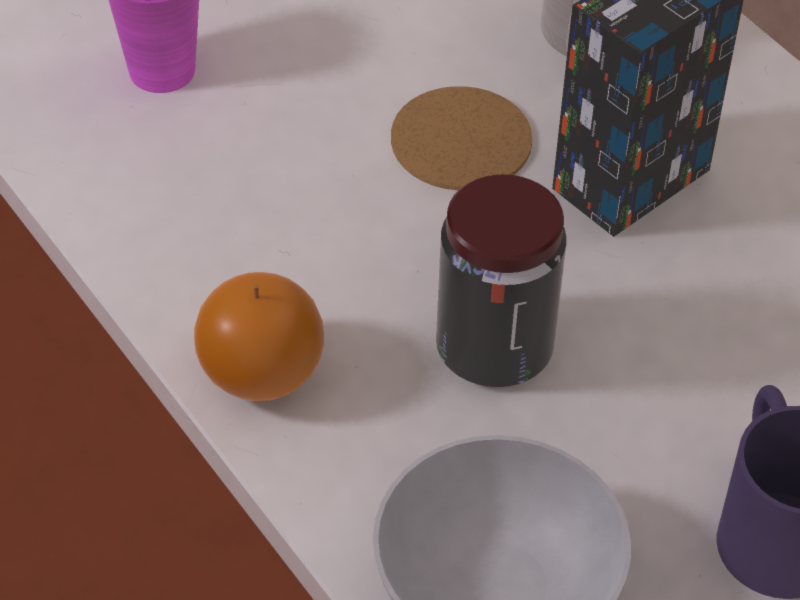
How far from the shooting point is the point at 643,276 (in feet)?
4.154

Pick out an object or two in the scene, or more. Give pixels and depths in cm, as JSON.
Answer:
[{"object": "box", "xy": [641, 102], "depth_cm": 119.9}, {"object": "mug", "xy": [754, 516], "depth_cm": 106.6}]

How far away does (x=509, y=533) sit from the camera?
1.129 m

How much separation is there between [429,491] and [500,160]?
0.299 meters

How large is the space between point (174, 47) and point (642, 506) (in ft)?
1.523

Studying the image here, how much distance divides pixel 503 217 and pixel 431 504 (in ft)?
0.569

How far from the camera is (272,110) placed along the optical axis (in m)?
1.361

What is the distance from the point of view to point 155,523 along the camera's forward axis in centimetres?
203.0

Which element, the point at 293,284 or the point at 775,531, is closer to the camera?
the point at 775,531

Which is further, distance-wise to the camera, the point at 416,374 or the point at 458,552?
the point at 416,374

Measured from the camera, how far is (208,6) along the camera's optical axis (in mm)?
1431

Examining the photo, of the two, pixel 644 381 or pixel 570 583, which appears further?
pixel 644 381

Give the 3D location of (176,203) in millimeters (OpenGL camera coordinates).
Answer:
(-151, 65, -1302)

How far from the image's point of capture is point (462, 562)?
1.116m

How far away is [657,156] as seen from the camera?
1260 mm

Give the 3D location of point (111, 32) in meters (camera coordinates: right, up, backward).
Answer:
(-0.212, 0.197, -1.411)

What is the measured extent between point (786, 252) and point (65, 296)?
1148mm

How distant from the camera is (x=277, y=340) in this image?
45.04 inches
